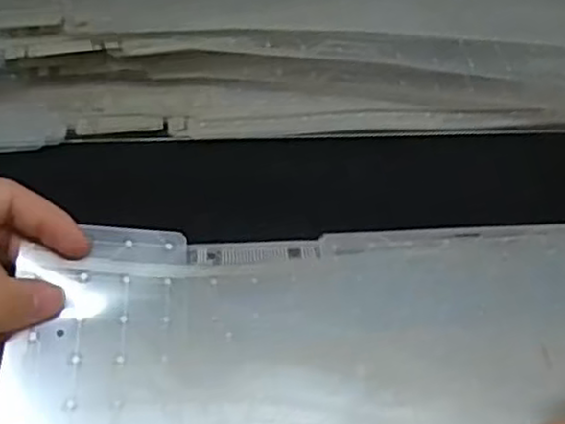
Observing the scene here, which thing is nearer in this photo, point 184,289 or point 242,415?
point 242,415

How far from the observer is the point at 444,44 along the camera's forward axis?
360mm

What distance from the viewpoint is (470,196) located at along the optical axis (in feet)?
1.351

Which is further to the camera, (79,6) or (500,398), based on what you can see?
(79,6)

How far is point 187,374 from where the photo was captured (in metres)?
0.308

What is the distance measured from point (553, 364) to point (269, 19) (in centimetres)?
21.8

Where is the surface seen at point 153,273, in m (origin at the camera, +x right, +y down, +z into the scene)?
(-0.061, 0.029, 0.331)

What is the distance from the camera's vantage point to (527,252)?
34.9 cm

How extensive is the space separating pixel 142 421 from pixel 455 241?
0.171 meters

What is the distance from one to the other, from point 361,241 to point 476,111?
0.343 feet

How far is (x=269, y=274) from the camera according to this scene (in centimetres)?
33.7

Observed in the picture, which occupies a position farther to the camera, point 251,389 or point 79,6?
point 79,6

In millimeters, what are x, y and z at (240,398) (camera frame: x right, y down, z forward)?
(-18, 79, 302)

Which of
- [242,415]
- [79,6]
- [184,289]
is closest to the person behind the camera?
[242,415]

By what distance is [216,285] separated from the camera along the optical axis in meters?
0.332

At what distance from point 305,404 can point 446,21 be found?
203mm

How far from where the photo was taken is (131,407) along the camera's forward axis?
0.978 feet

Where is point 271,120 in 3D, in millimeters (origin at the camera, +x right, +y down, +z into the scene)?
(-6, -50, 384)

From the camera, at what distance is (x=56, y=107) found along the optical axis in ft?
1.272

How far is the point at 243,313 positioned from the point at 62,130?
145 millimetres

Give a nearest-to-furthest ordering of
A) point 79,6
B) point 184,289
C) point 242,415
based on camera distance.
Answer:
point 242,415 → point 184,289 → point 79,6

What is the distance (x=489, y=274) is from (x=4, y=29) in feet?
0.913

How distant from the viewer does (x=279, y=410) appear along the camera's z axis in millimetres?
300
